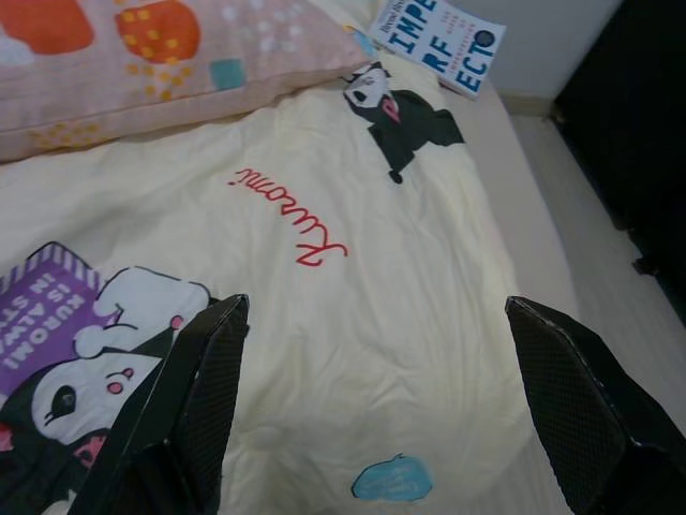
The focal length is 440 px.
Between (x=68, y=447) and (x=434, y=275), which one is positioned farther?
(x=434, y=275)

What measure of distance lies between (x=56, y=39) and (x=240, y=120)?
0.588ft

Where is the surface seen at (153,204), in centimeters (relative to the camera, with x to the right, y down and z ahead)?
(-17.1, -4.8, 40.3)

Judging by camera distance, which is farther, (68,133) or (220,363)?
(68,133)

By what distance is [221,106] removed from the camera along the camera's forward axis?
1.531 feet

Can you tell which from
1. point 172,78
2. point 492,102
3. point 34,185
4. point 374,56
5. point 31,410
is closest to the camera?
point 31,410

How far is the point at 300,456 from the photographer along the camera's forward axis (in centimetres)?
41.0

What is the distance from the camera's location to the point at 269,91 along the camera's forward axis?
0.497 metres

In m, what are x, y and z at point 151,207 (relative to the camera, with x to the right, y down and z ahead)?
(-0.172, -0.045, 0.400)

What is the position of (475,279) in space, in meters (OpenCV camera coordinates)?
(0.137, 0.023, 0.454)

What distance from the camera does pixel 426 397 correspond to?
40.1cm

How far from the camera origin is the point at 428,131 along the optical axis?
568mm

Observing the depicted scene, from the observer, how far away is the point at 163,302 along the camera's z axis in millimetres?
359

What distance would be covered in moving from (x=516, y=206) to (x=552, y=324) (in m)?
0.530

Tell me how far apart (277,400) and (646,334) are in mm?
982

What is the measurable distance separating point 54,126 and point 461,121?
1.735 feet

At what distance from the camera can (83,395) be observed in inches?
13.00

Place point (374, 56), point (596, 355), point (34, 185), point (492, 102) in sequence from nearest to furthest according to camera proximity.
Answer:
point (596, 355) → point (34, 185) → point (374, 56) → point (492, 102)

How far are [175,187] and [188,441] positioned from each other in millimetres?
384

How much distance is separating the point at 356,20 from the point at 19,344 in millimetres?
636

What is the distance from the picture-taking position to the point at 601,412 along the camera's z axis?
2.86 inches

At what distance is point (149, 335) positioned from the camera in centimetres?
34.7

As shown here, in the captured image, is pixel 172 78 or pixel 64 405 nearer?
pixel 64 405
